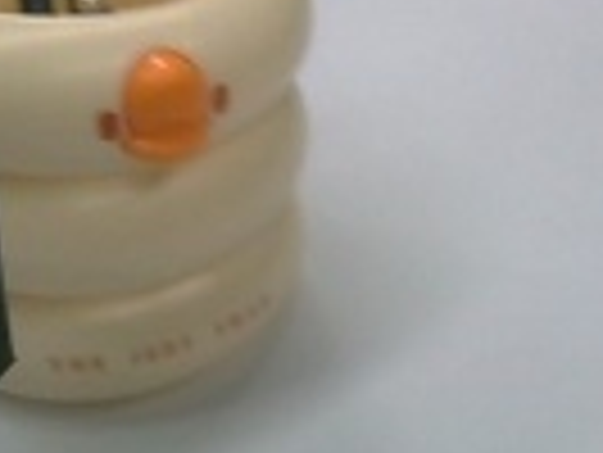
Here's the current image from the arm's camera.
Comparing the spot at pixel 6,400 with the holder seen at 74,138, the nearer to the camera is the holder seen at 74,138.
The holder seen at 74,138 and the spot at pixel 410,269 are 123 mm apart.
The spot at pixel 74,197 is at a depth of 203 mm.
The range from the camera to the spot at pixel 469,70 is 373 mm.
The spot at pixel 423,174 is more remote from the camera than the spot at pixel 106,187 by 117 mm.
